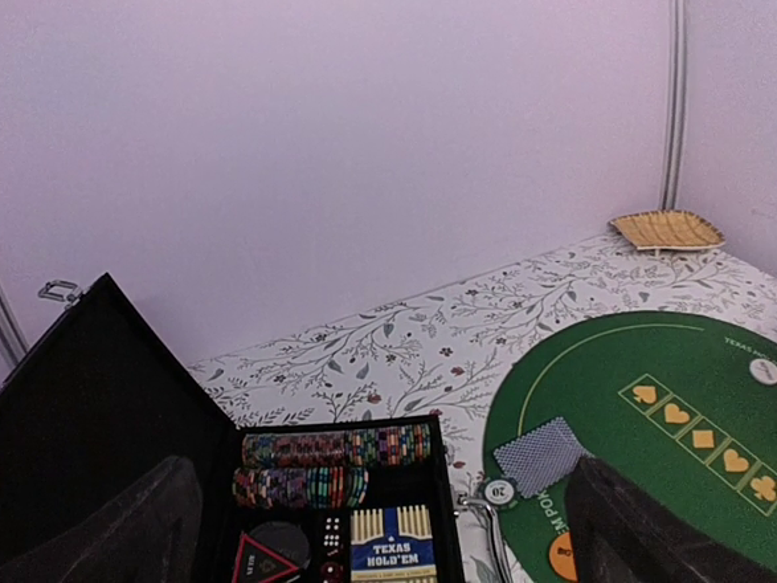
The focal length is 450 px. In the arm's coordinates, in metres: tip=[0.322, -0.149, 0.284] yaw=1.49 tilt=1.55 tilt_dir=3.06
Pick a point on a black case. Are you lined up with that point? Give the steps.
Black case: at (98, 403)
Going straight down, the gripper lands: below the image
Error right in the image: about -0.226 m
Error up in the image: about 0.143 m
Image right, in the arm's axes = (cos(yaw), sin(yaw)) = (cos(1.49), sin(1.49)) = (0.081, 0.997)
Image up, in the arm's axes = (-sin(yaw), cos(yaw)) = (-0.997, 0.081)
Move = error right * image right + error up * image up = -0.226 * (0.081, 0.997) + 0.143 * (-0.997, 0.081) = (-0.161, -0.214) m
New position = tip + move = (0.322, -0.149) + (-0.161, -0.214) = (0.161, -0.363) m
Distance to move = sqrt((-0.161)^2 + (-0.214)^2) = 0.268 m
Lined up (within 0.02 m)? 0.268 >= 0.02, so no
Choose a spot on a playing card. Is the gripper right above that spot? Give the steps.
Playing card: at (542, 456)
Going straight down, the gripper lands: below the image
Error right in the image: about 0.130 m
Error up in the image: about 0.201 m
Image right, in the arm's axes = (cos(yaw), sin(yaw)) = (cos(1.49), sin(1.49)) = (0.081, 0.997)
Image up, in the arm's axes = (-sin(yaw), cos(yaw)) = (-0.997, 0.081)
Move = error right * image right + error up * image up = 0.130 * (0.081, 0.997) + 0.201 * (-0.997, 0.081) = (-0.190, 0.146) m
New position = tip + move = (0.322, -0.149) + (-0.190, 0.146) = (0.132, -0.003) m
Distance to move = sqrt((-0.190)^2 + 0.146^2) = 0.240 m
Lined up (within 0.02 m)? 0.240 >= 0.02, so no
